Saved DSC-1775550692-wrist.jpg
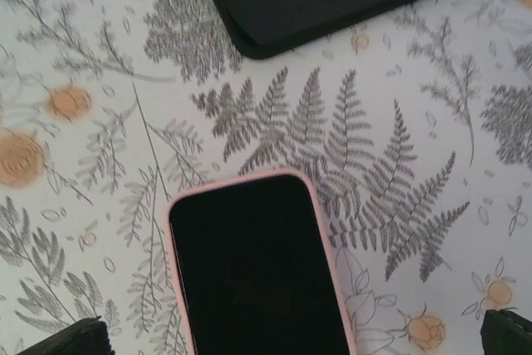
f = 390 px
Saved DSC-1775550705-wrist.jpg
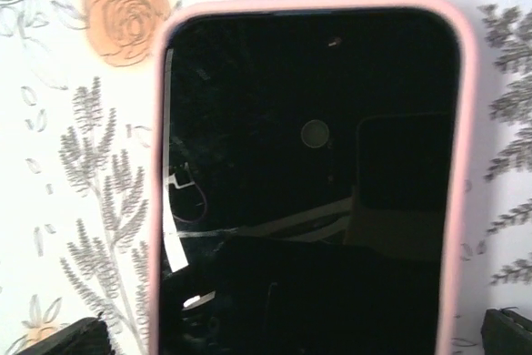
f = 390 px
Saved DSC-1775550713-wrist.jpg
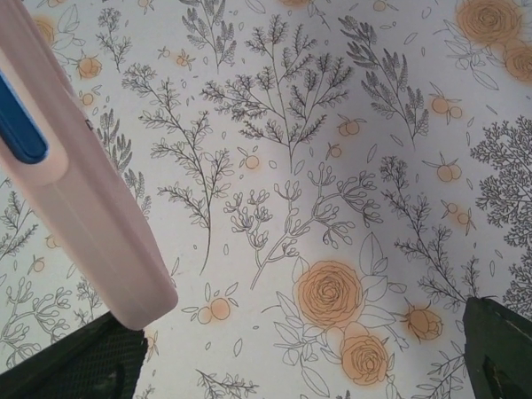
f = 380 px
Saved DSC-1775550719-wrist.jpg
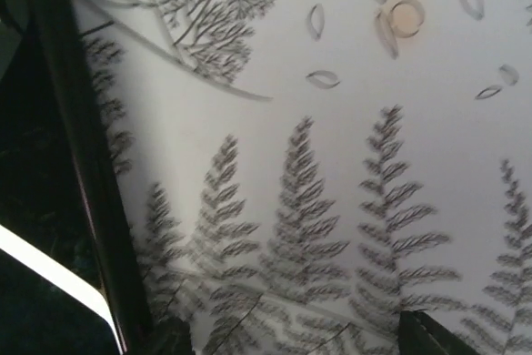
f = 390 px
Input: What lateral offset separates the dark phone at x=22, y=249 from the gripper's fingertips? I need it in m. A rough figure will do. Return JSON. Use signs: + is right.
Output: {"right_m": -0.07}
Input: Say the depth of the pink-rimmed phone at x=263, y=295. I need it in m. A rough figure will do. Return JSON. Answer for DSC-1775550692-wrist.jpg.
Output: {"result_m": 0.18}
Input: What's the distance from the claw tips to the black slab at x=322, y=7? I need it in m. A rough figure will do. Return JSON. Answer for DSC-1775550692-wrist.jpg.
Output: {"result_m": 0.18}
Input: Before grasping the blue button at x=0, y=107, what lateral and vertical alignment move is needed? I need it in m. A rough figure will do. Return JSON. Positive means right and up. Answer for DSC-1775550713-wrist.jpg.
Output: {"right_m": -0.05, "up_m": 0.06}
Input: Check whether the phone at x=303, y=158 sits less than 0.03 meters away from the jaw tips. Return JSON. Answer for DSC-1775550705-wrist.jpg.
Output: {"result": false}
